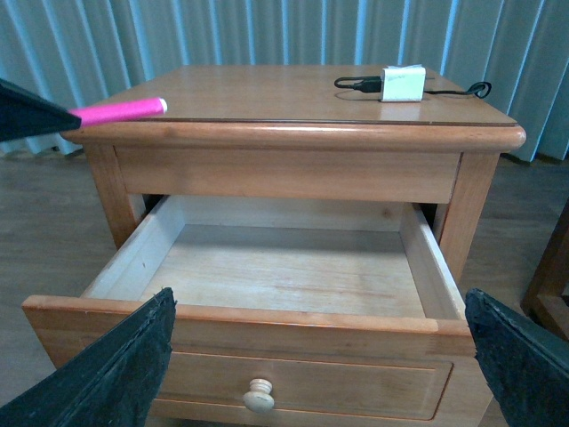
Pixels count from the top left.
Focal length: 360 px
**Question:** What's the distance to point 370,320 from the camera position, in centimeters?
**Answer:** 24.9

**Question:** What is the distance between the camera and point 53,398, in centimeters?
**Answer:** 6.2

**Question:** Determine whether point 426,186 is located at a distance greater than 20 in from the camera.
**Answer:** no

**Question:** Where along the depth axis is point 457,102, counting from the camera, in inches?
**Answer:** 16.4

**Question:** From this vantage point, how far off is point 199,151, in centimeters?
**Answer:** 38.4

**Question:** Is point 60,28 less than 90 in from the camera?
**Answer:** yes

